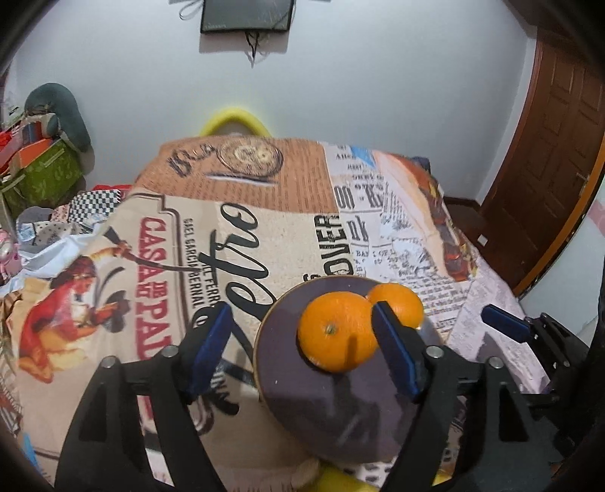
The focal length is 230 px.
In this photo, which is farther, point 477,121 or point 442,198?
point 477,121

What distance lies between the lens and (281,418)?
134 mm

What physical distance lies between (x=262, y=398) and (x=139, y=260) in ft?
0.695

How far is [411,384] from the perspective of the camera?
0.199 feet

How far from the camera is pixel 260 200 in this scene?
0.357m

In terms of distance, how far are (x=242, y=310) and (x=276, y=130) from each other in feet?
3.623

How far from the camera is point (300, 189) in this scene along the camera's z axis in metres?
0.398

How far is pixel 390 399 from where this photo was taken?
0.554 ft

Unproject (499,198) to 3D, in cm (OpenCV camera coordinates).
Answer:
(170.6, -39.8, 145.9)

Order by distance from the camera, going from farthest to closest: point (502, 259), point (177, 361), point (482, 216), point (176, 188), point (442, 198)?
point (482, 216) → point (502, 259) → point (442, 198) → point (176, 188) → point (177, 361)

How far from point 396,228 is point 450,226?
15.3 cm

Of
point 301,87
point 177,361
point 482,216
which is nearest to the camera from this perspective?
point 177,361

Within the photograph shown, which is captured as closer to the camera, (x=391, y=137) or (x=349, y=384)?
(x=349, y=384)

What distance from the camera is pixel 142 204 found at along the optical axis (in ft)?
0.890

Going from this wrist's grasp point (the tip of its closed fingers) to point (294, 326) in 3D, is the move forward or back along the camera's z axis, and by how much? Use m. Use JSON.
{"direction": "forward", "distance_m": 0.072}

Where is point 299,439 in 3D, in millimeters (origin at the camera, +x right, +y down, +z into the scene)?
(-3, 140, 123)

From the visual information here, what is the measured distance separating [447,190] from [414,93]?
92.4 cm

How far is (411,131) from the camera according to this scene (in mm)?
1215

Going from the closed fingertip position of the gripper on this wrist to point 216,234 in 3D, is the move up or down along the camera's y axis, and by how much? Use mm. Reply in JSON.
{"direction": "up", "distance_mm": 47}

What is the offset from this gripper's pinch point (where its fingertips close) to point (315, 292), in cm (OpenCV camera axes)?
(1.3, 1.4, 10.0)

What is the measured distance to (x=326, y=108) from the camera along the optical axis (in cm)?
106.2

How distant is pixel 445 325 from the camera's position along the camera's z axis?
235 mm

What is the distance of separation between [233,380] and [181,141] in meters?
0.485

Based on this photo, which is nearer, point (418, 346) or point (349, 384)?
point (418, 346)

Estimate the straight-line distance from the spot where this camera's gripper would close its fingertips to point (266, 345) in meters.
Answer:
0.075

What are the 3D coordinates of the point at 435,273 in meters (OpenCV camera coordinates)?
(0.193, 0.043, 0.301)

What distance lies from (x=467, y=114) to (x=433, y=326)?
5.537ft
